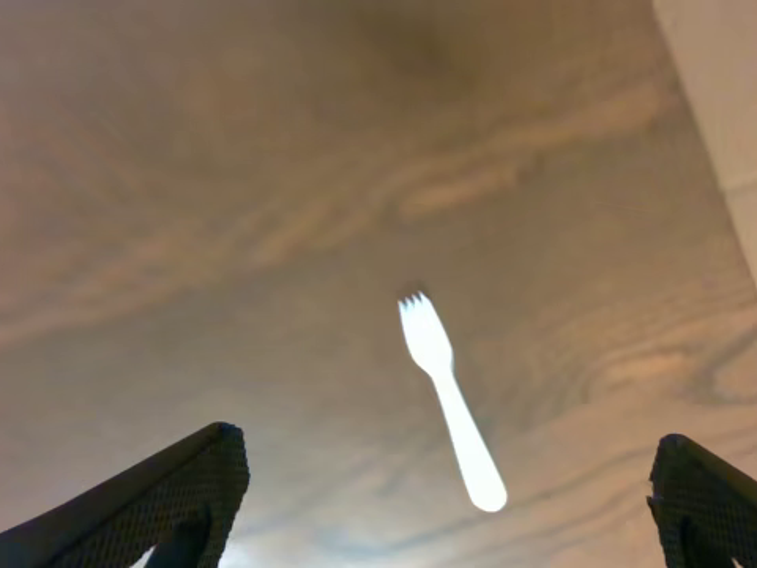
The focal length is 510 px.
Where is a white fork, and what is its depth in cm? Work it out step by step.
Pixel: (426, 338)
Endpoints: (409, 297), (498, 510)
Size in the image = sqrt((498 - 409)**2 + (510 - 297)**2) = 231 px
True size ~ 16.6 cm
Distance = focal length * true size / size in the image = 510 * 16.6 / 231 = 36.6 cm
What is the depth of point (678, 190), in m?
0.423
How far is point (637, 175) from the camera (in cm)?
41.5
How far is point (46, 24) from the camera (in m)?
0.327
